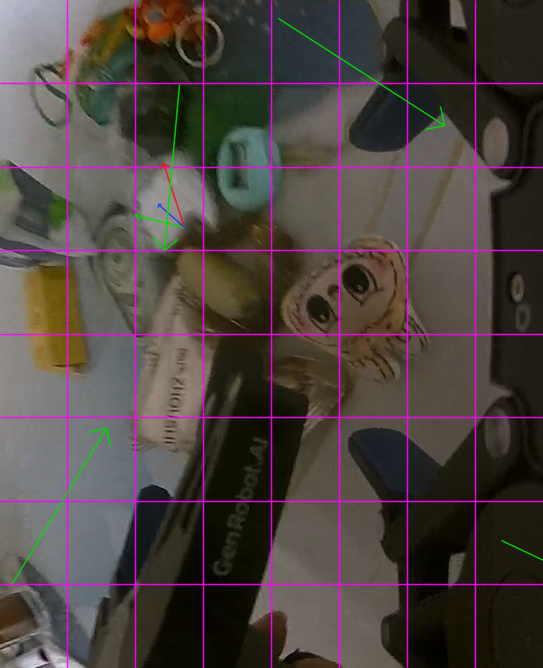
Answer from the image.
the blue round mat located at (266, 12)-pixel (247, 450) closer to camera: Pixel (247, 450)
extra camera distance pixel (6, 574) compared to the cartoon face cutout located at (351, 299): 35.6 centimeters
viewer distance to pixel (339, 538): 24.1 centimeters
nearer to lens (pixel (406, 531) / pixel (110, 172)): Pixel (406, 531)
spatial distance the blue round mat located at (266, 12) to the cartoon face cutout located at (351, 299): 16.6 centimeters
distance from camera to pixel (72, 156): 33.7 centimeters
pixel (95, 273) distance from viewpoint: 33.0 centimeters
